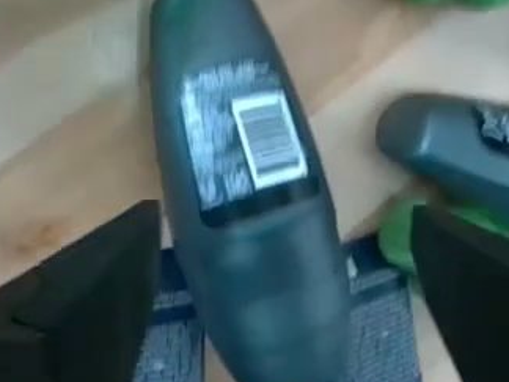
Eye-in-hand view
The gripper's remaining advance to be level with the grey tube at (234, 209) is 0.013 m.
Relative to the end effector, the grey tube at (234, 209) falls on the left.
